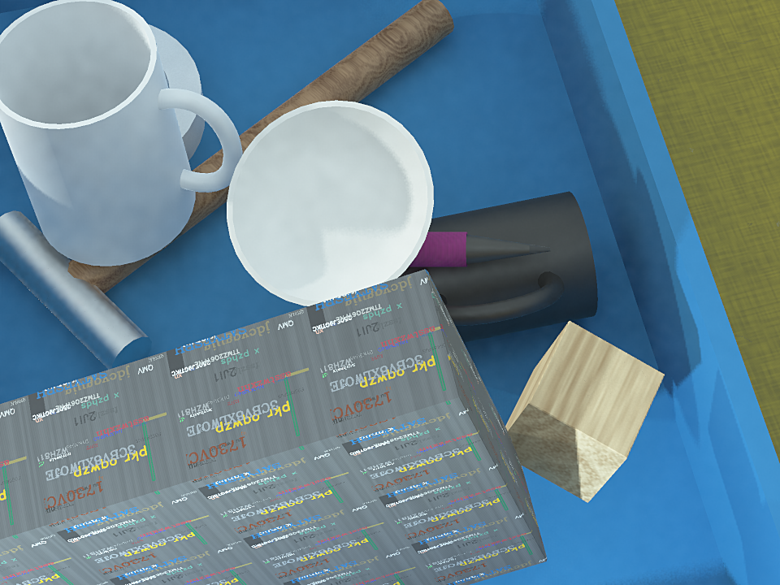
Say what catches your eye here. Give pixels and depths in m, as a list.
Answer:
- bowl (329, 201): 1.061 m
- block (582, 411): 0.956 m

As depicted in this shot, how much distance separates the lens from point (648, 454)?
42.74 inches

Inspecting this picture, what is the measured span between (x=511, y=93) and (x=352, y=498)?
410 millimetres

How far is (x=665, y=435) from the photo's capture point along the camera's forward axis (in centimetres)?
109.1

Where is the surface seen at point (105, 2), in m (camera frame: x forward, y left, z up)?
(1.073, 0.144, 0.147)

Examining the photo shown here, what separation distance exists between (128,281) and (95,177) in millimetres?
104

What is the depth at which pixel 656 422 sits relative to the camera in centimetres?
109.5

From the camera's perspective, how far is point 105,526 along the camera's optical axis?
0.83 meters

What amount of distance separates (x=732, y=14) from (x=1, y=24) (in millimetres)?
429

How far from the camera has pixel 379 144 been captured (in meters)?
1.05

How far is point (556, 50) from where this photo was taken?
3.984 ft

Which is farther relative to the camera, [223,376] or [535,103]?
[535,103]

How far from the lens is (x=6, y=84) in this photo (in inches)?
42.46

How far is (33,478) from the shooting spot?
0.83 metres

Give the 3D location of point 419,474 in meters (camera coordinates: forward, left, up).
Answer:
(0.854, -0.012, -0.073)

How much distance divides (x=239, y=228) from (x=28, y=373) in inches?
6.11

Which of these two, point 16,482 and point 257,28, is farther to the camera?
point 257,28

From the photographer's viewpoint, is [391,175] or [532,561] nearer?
[532,561]
